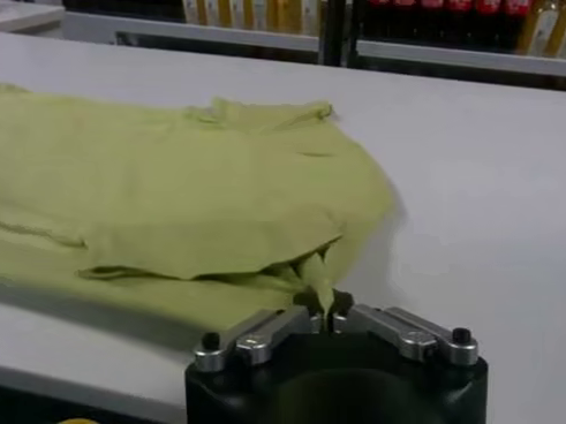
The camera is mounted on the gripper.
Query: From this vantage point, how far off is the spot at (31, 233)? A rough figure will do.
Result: 32 centimetres
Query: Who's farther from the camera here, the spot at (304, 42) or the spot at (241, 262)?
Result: the spot at (304, 42)
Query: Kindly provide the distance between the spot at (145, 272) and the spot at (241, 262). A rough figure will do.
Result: 7 centimetres
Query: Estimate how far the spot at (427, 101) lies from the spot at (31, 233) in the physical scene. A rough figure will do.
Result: 50 centimetres
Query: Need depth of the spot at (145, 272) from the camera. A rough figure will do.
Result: 27 centimetres
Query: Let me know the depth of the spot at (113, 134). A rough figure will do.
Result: 45 centimetres
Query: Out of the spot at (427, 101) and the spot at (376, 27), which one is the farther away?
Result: the spot at (376, 27)
